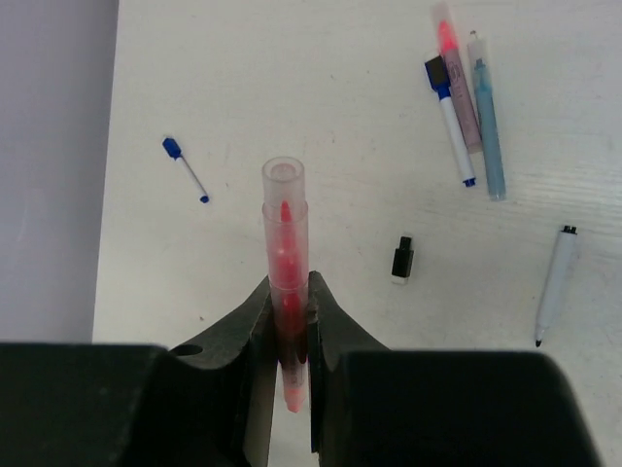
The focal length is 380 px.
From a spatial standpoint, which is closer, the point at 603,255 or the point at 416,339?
the point at 603,255

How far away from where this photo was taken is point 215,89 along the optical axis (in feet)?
1.46

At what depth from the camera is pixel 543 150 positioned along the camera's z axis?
26.6 centimetres

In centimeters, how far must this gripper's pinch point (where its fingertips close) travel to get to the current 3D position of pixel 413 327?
20.6

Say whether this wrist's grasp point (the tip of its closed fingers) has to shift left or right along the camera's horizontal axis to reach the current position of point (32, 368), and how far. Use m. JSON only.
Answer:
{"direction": "left", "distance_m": 0.019}

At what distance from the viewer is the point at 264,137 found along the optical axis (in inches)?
16.01

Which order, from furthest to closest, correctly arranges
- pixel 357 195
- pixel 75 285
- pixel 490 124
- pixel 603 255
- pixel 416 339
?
1. pixel 75 285
2. pixel 357 195
3. pixel 416 339
4. pixel 490 124
5. pixel 603 255

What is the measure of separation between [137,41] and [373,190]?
1.390ft

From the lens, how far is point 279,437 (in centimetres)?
41.2

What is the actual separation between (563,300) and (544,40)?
182 mm

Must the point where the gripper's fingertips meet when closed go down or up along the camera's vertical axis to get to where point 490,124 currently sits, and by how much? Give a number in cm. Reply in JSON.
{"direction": "up", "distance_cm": 10.0}

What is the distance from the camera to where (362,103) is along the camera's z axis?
0.34 meters

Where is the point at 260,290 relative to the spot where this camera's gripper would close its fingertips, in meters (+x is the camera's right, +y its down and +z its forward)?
(-0.010, 0.000, -0.027)

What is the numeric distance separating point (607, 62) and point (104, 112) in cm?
65.7

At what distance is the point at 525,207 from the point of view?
27.4cm

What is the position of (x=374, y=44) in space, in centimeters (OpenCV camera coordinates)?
(5.6, -17.2, 33.3)

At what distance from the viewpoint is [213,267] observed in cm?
46.0

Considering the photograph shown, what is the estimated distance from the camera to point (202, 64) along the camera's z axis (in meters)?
0.46

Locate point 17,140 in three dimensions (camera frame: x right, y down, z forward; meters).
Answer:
(-0.416, -0.140, 0.534)

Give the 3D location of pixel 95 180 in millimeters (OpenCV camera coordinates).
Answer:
(-361, -98, 631)

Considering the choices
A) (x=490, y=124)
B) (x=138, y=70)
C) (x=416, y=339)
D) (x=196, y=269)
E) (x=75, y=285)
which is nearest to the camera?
(x=490, y=124)

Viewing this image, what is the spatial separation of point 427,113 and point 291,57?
15.9 cm

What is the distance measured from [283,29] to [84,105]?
0.39 m

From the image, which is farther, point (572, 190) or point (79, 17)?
point (79, 17)

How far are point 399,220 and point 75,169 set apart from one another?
0.54 meters

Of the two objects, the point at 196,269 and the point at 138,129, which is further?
the point at 138,129

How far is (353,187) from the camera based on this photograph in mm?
351
